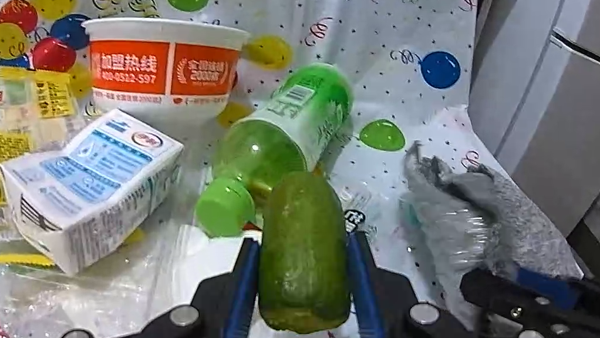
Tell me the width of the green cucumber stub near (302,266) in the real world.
1.1 in.
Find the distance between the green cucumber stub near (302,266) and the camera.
4.2 in.
